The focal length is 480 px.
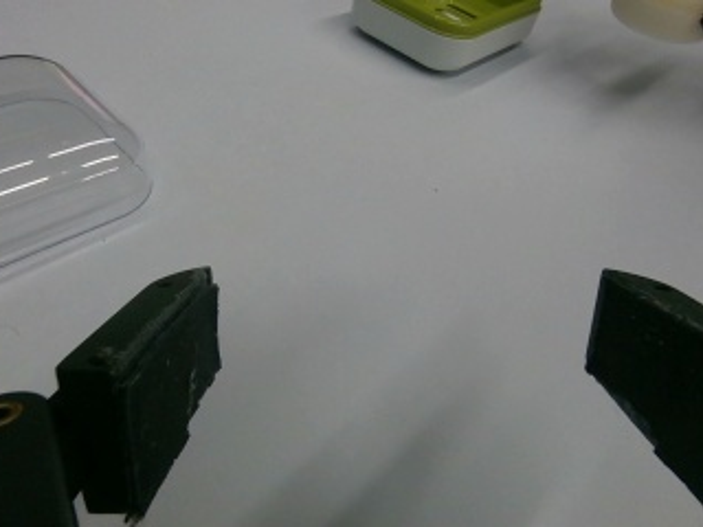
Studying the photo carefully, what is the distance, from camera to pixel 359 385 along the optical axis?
16.5cm

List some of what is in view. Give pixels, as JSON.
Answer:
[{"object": "soap", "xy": [664, 16]}]

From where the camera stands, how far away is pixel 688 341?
74mm

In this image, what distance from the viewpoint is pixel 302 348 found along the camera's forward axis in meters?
0.171

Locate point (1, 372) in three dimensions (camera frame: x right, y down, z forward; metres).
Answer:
(-0.108, 0.034, 0.149)

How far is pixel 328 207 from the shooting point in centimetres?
21.9

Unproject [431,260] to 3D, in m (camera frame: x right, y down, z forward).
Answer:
(0.035, -0.001, 0.208)

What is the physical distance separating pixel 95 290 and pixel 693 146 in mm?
365

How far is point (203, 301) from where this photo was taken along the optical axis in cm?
8.6

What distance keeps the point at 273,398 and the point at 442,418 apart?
0.058 metres

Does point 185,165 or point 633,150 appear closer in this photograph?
point 185,165

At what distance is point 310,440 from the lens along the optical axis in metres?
0.150

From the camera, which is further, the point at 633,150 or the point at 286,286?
the point at 633,150

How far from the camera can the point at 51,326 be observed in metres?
0.161

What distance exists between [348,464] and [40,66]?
0.247 metres

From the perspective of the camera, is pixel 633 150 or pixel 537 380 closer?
pixel 537 380

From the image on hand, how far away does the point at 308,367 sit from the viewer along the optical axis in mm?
166

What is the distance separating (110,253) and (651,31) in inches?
12.54
